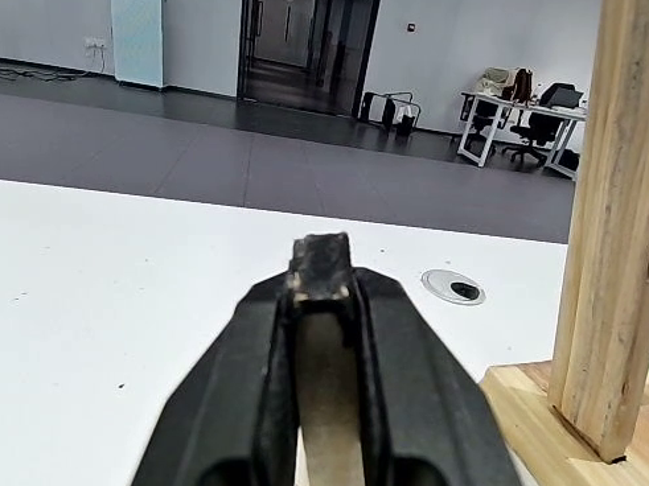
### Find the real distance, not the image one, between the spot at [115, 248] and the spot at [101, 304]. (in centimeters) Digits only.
6.9

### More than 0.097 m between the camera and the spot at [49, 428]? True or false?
True

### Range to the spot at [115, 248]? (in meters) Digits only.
0.306

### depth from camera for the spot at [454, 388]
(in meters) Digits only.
0.058

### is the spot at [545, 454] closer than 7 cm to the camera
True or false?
False

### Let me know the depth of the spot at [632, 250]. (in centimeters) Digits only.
14.4

